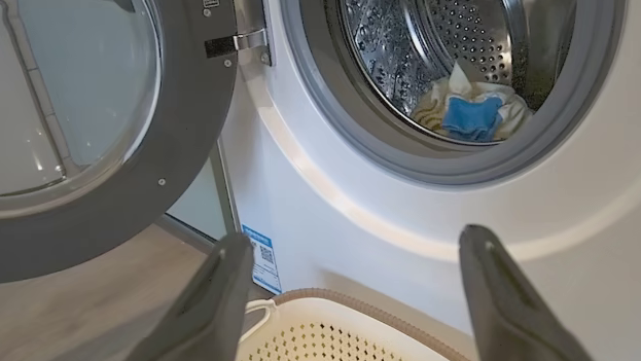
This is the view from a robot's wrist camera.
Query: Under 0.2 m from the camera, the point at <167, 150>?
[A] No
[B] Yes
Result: [A]
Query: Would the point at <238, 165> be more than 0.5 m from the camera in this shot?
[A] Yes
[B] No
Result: [A]
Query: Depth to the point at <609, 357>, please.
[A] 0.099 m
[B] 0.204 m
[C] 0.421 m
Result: [C]
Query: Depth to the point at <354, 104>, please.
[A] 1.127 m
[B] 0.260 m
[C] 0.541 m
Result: [C]
